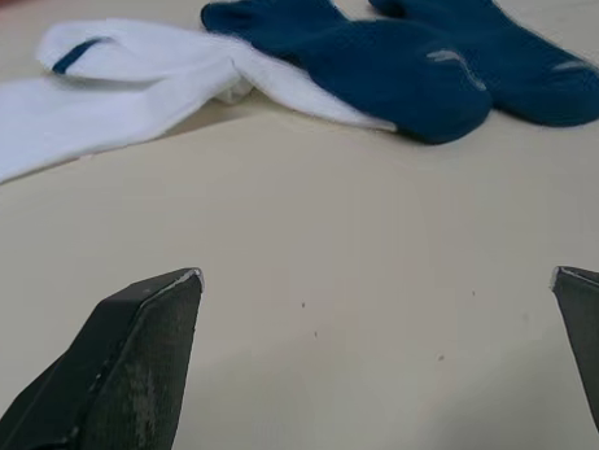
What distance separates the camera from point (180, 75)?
24.9 cm

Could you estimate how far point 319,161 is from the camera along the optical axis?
0.219 metres

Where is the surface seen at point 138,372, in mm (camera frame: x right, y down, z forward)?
(-21, 20, 69)

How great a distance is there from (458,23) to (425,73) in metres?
0.116

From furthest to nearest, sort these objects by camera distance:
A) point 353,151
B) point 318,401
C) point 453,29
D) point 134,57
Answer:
point 453,29, point 134,57, point 353,151, point 318,401

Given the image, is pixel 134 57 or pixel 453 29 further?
pixel 453 29

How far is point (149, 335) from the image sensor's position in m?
0.074

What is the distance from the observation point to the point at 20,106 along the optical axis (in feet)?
0.790

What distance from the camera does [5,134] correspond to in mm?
226

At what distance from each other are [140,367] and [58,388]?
0.43 inches

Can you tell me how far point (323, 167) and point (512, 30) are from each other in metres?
0.191

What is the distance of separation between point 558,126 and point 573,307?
0.181 m

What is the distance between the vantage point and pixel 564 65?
26.3cm

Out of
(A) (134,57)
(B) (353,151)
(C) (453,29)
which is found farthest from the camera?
(C) (453,29)

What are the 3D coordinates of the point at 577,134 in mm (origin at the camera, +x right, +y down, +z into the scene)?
(132, -43, 236)

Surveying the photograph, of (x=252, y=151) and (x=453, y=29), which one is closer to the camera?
(x=252, y=151)

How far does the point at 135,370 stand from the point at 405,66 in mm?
218

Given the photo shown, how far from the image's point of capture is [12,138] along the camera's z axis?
0.735ft

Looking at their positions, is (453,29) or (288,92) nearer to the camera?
(288,92)

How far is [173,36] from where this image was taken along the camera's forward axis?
281mm

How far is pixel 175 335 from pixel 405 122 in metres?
0.171

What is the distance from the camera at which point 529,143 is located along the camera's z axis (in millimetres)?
230

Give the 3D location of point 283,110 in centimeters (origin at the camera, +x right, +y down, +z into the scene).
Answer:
(-0.8, -5.5, 25.2)
